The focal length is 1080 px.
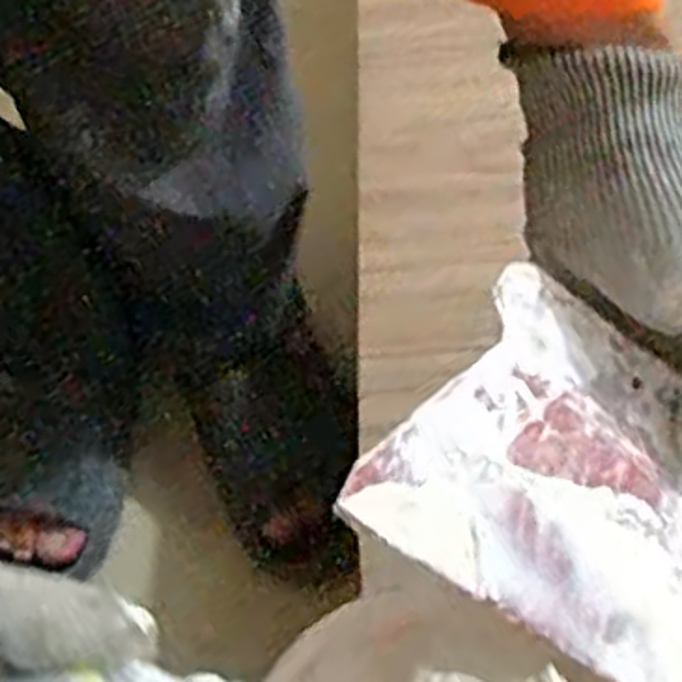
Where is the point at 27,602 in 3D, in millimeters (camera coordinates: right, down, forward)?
(-90, 75, 328)

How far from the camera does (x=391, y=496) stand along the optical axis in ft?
1.177

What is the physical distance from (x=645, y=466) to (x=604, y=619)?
0.059 meters

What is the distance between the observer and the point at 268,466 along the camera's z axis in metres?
0.788

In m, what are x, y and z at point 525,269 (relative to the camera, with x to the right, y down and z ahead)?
(0.069, -0.027, 0.400)

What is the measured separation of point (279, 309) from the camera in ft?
2.548

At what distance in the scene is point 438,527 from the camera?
0.365 meters

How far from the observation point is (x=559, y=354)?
0.400 meters

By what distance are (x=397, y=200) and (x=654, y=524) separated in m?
0.358

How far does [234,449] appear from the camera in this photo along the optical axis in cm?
79.6

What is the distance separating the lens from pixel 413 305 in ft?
2.220

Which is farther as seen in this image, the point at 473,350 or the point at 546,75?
the point at 473,350

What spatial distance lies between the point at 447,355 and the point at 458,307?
0.033 m

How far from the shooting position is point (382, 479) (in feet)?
1.186

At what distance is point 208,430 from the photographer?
0.801m

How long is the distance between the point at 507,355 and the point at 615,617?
3.90 inches

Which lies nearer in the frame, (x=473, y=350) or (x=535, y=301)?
(x=535, y=301)

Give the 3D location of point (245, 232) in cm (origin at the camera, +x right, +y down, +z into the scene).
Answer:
(-5.8, -6.7, 66.6)

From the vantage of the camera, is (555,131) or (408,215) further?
(408,215)

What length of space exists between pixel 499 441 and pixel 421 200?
1.162ft

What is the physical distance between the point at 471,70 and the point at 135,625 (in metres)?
0.535
